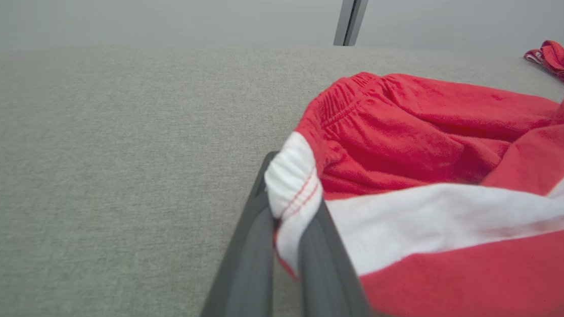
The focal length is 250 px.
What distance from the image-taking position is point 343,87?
180 millimetres

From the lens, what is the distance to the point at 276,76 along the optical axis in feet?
0.920

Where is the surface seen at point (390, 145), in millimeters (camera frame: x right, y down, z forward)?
(75, -9, 169)

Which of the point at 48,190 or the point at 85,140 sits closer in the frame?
the point at 48,190

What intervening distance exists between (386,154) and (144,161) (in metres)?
0.177

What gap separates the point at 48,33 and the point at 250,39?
0.495 metres

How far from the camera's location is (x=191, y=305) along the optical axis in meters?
0.132

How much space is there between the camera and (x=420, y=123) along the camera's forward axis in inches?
6.69

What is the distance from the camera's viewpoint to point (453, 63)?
344mm

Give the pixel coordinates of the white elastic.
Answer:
(292,185)

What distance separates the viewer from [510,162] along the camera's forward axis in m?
0.155

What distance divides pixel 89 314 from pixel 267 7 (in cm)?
63.8

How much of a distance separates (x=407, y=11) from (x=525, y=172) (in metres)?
0.633

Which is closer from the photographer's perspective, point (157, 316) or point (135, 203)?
point (157, 316)

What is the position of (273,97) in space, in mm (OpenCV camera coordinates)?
(-9, -63, 248)

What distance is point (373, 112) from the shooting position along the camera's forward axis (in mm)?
173

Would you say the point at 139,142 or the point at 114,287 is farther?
the point at 139,142

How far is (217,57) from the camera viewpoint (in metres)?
0.319
